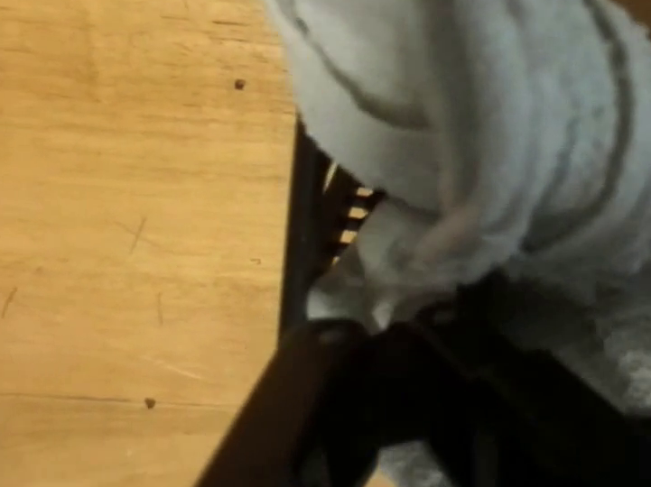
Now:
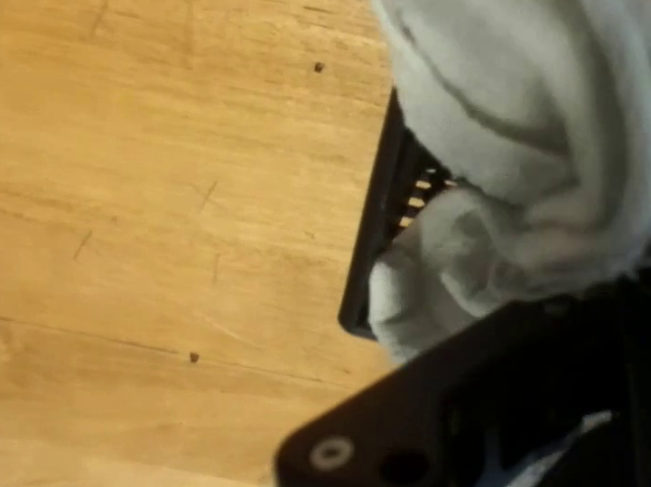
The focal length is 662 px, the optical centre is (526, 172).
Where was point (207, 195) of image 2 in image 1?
[137, 233]
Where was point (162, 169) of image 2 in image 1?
[83, 212]
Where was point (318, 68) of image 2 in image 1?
[239, 85]
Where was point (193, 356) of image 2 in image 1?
[149, 402]
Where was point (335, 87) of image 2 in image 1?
[260, 103]
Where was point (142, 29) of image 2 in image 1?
[37, 64]
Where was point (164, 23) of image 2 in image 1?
[62, 55]
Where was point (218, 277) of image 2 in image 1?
[162, 317]
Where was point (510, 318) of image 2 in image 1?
on the gripper
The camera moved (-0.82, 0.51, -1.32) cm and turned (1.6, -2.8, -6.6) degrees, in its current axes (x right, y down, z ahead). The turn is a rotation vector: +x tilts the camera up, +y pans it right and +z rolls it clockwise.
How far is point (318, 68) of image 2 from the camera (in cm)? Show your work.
Match in image 1: (239, 85)
Lens distortion: small
Without the rotation = (239, 85) rotated by (-1.6, 2.8, 6.6) degrees = (288, 75)
Shift in x = 288 - 318 = -30 px
Pixels from centre = 288 - 526 = -238 px
Depth = (focal length * move right - pixels from centre * move ahead) / shift = (662 * (-0.82) - (-238) * (-1.32)) / (-30) = (-542.84 - 314.16) / (-30) = -857 / (-30) = 28.6 cm
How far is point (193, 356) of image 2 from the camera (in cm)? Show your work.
Match in image 1: (149, 402)
Lens distortion: small
Without the rotation = (149, 402) rotated by (-1.6, 2.8, 6.6) degrees = (163, 374)
Shift in x = 163 - 193 = -30 px
Pixels from centre = 163 - 526 = -363 px
Depth = (focal length * move right - pixels from centre * move ahead) / shift = (662 * (-0.82) - (-363) * (-1.32)) / (-30) = (-542.84 - 479.16) / (-30) = -1022 / (-30) = 34.1 cm
